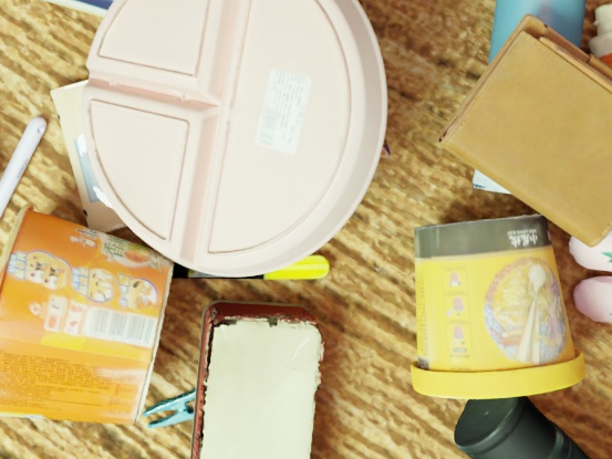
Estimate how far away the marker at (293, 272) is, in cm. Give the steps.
Edge pixels: (174, 267), (330, 267)
Real size parallel to the image plane ≈ 11.8 cm
Size in the image = 330 - 174 = 156 px
Focal length ≈ 1020 px
Distance from the camera = focal length × real size / size in the image = 1020 × 11.8 / 156 = 77.2 cm
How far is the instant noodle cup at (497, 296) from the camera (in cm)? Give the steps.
Edge pixels: (500, 217), (499, 399)
Real size parallel to the image plane ≈ 12.7 cm
Size in the image = √((500 - 499)² + (399 - 217)²) = 182 px
Distance from the camera = focal length × real size / size in the image = 1020 × 12.7 / 182 = 71.2 cm
